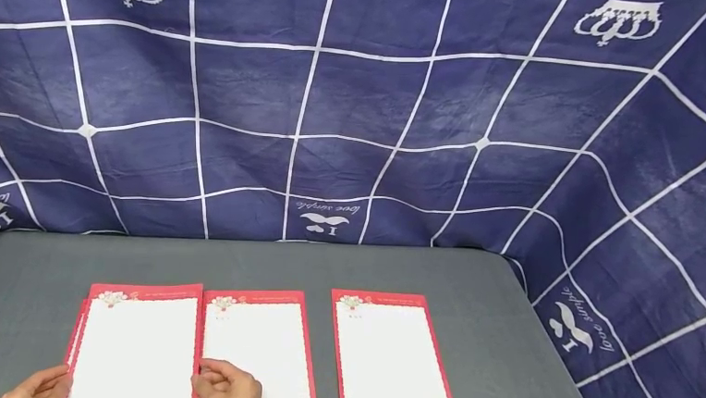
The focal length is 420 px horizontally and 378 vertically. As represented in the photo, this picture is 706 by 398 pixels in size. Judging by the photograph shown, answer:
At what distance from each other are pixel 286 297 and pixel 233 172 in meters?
0.258

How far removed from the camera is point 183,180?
66.0cm

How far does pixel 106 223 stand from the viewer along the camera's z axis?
77.0 cm

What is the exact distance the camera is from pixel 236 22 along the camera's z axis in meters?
0.471

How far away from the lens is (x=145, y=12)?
1.479 feet

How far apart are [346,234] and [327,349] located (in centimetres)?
24.2

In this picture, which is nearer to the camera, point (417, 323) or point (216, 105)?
point (216, 105)

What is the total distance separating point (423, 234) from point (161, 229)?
510 millimetres

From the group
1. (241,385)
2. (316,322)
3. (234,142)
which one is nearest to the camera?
(241,385)

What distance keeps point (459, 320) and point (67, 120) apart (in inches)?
27.87

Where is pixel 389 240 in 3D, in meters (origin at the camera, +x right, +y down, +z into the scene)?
(0.069, 0.092, 0.878)

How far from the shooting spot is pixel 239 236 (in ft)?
2.697

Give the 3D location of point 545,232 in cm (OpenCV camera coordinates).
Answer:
(34.6, 6.6, 83.9)

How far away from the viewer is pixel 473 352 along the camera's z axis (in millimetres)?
740

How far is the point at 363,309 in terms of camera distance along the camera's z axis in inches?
29.58

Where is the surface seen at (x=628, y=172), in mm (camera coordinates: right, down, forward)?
(370, -42, 638)

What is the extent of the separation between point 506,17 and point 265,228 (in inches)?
21.62

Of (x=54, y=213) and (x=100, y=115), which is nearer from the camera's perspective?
(x=100, y=115)

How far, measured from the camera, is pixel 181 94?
567 mm

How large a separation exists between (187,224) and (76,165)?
0.225m

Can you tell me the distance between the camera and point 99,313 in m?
0.598

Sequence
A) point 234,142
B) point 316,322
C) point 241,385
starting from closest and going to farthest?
point 241,385 < point 234,142 < point 316,322

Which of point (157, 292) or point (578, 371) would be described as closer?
point (157, 292)
